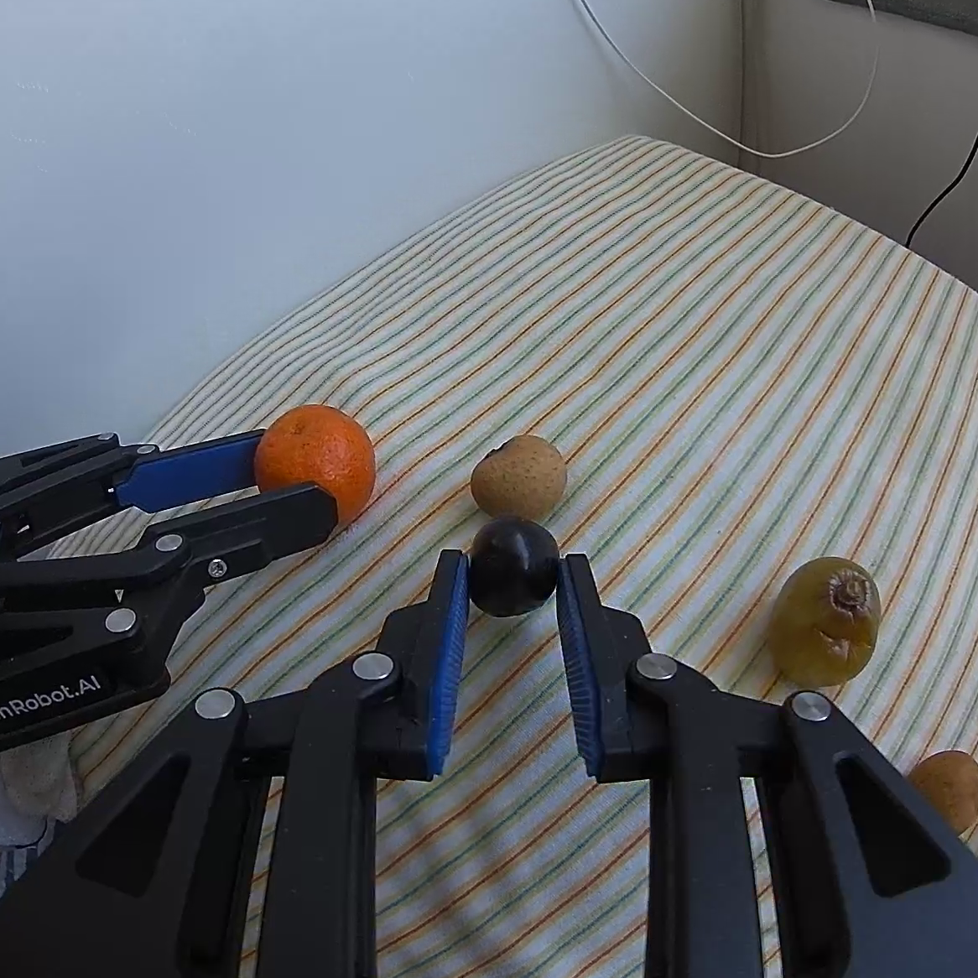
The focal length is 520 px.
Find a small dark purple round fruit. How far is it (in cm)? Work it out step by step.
Pixel: (514, 580)
Opposite edges: (512, 616), (516, 517)
Apparent span = sqrt((516 - 512)**2 + (616 - 517)**2) = 99 px
True span ~ 2.4 cm
Depth = focal length * true span / apparent span = 520 * 2.4 / 99 = 12.6 cm
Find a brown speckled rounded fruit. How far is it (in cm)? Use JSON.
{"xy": [518, 476], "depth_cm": 14.5}
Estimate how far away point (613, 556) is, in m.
0.145
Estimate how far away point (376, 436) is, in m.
0.185
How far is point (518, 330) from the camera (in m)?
0.207
